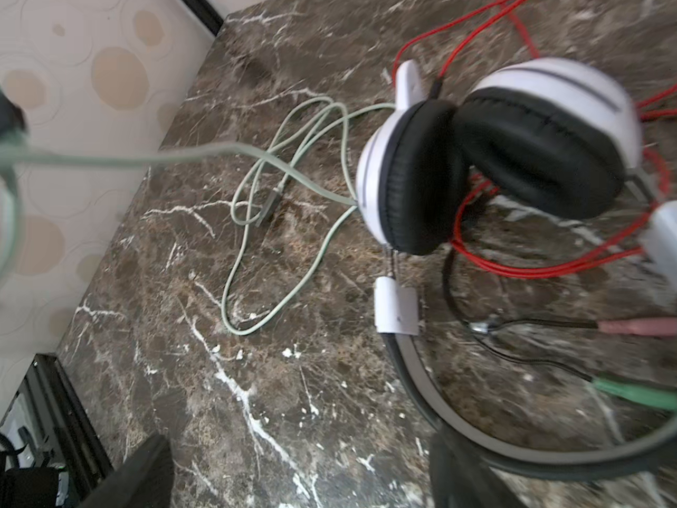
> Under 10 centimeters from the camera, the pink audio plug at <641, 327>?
nope
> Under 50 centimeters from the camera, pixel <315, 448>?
yep
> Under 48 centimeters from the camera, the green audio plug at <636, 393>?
yep
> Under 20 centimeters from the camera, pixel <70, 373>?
nope
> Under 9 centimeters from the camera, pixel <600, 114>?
nope
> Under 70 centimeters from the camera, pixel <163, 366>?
yep
